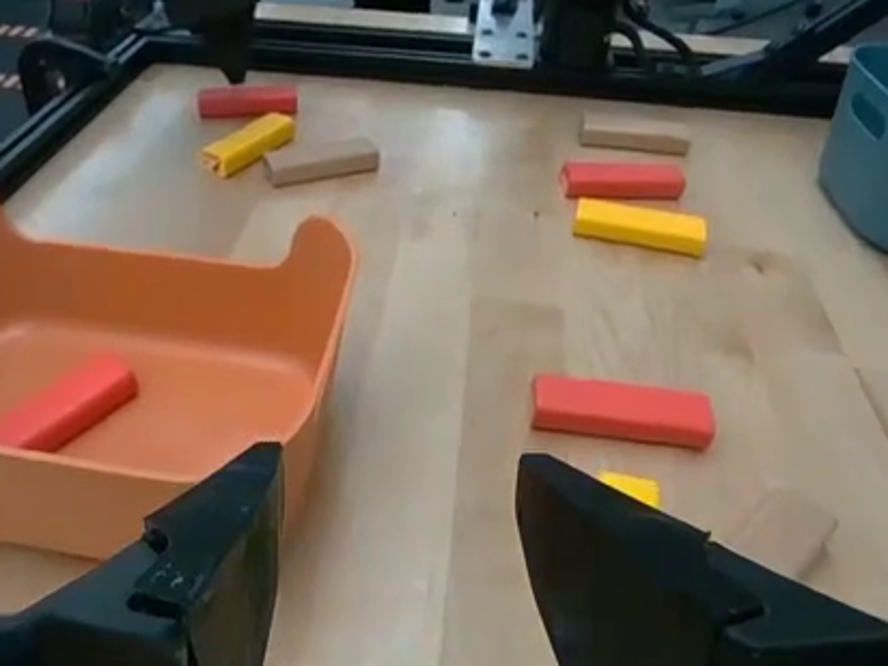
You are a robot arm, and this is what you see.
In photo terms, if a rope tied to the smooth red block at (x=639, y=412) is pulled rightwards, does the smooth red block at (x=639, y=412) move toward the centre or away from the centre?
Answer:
away from the centre
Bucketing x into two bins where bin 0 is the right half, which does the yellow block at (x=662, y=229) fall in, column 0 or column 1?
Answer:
column 0
